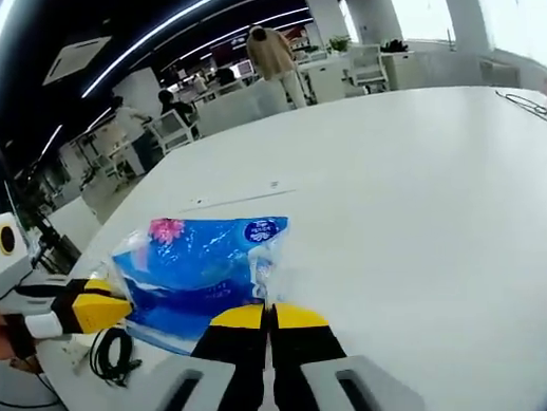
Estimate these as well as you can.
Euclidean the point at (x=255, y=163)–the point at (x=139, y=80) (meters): 5.575
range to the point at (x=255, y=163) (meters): 0.609
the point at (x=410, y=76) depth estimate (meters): 2.190
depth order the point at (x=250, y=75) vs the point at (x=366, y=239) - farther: point at (x=250, y=75)
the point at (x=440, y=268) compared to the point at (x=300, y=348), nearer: point at (x=300, y=348)
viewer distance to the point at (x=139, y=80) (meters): 4.111
